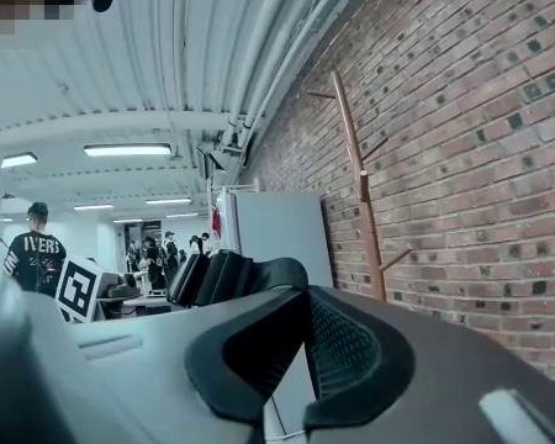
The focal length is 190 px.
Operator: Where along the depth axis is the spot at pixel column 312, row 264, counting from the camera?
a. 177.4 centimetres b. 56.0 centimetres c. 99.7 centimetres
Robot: c.
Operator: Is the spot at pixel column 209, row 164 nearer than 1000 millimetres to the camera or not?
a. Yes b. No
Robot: b.
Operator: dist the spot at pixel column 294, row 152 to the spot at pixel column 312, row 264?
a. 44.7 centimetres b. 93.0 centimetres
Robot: b.
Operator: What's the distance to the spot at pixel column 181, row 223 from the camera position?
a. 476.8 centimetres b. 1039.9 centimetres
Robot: a.
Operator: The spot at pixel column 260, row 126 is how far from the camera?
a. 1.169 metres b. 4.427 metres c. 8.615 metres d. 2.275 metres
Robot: d.
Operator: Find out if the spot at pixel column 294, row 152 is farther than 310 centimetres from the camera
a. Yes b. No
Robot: b.
